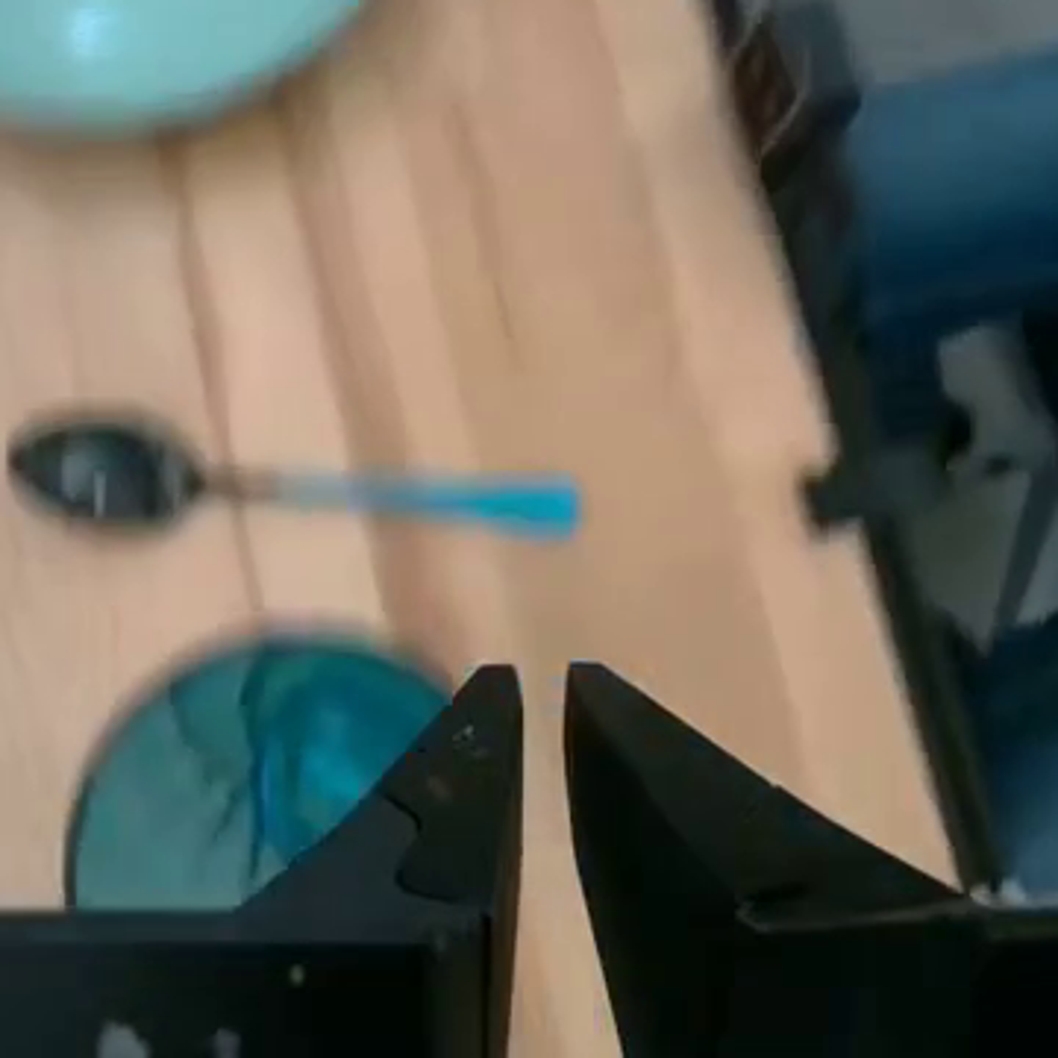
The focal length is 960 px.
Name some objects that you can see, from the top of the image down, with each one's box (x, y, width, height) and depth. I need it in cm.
- spoon with blue handle: [9, 414, 573, 127], 33.7 cm
- teal glass cup: [68, 632, 382, 279], 33.6 cm

